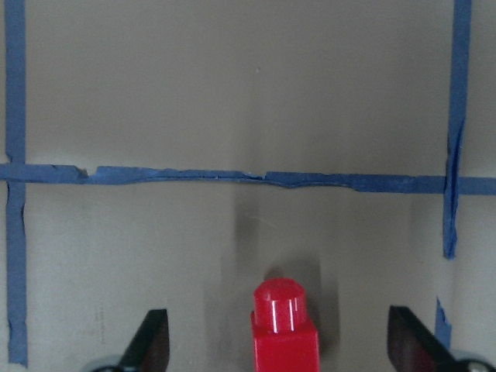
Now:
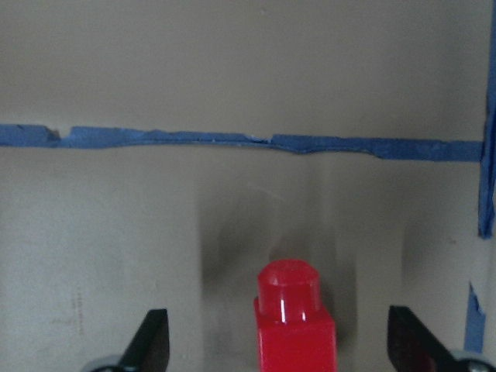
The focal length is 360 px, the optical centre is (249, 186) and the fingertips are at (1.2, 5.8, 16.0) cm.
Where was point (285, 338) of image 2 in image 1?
[276, 346]
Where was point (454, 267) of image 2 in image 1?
[423, 284]
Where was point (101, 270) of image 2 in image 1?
[121, 288]
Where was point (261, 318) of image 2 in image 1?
[256, 329]
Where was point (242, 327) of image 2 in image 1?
[240, 337]
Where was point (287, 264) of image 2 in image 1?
[279, 282]
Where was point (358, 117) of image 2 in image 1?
[338, 157]
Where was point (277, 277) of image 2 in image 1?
[270, 294]
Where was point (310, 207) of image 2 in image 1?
[298, 233]
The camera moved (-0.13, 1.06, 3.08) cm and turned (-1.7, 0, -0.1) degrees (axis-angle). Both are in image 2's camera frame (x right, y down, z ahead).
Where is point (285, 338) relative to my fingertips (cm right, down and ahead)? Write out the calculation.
Match in image 1: (276, 346)
Lens distortion: small, but the parallax is too slight for a reliable depth
Depth ~ 14.5 cm
Right of the camera = (x - centre x) * depth / focal length = (285 - 249) * 14.5 / 360 = 1.4 cm
Down from the camera = (y - centre y) * depth / focal length = (338 - 186) * 14.5 / 360 = 6.1 cm
From the fingertips = (right, down, depth) - fingertips = (1.4, 6.1, 14.5) - (1.2, 5.8, 16.0) = (0.2, 0.3, -1.5) cm
Between the fingers? yes
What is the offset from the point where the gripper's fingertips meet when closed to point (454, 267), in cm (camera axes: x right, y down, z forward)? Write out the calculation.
Match in image 1: (423, 284)
Lens distortion: small
With the camera's turn undone = (423, 284) rotated by (1.7, 0, 0.1) degrees = (422, 273)
Parallax in x = 422 - 454 = -32 px
Pixels from centre = 422 - 249 = 173 px
Depth = (focal length * move right - pixels from centre * move ahead) / parallax = (360 * (-0.13) - 173 * 3.08) / (-32) = (-46.8 - 532.84) / (-32) = -579.64 / (-32) = 18.1 cm
Right of the camera = (x - centre x) * depth / focal length = (454 - 249) * 18.1 / 360 = 10.3 cm
Down from the camera = (y - centre y) * depth / focal length = (267 - 186) * 18.1 / 360 = 4.1 cm
From the fingertips = (right, down, depth) - fingertips = (10.3, 4.1, 18.1) - (1.2, 5.8, 16.0) = (9.1, -1.7, 2.1) cm
Between the fingers? no
